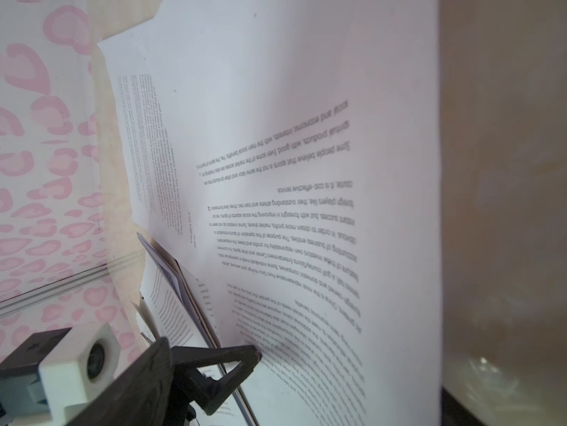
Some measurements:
Which one is deeper in the image, the spot at 255,273 or the spot at 200,293? Use a full sentence.
Between the spot at 255,273 and the spot at 200,293, the one that lies farther from the camera is the spot at 200,293.
What is the depth value of the spot at 91,118? Use a full sentence.
The spot at 91,118 lies at roughly 41.5 cm from the camera.
How far away from the viewer does the spot at 339,293 sit? Use a full sentence.
The depth of the spot at 339,293 is 12.4 cm.
What's the camera's distance to the spot at 95,148? Use a full sentence.
Relative to the camera, the spot at 95,148 sits at a depth of 47.0 cm.
What distance is there between the spot at 95,148 and the spot at 200,293? Use a full sentence.
Measured in 3D, the distance from the spot at 95,148 to the spot at 200,293 is 41.9 cm.
Which one is more distant from the lens: the spot at 274,336 or the spot at 151,109? Use a full sentence.
Of the spot at 274,336 and the spot at 151,109, the more remote from the camera is the spot at 151,109.
For the log: distance between the spot at 274,336 and the spot at 151,109? Use a full sentence.
The distance from the spot at 274,336 to the spot at 151,109 is 21.9 cm.
From the spot at 91,118, how far is the spot at 255,273? Use a full sentence.
The Euclidean distance from the spot at 91,118 to the spot at 255,273 measures 45.6 cm.
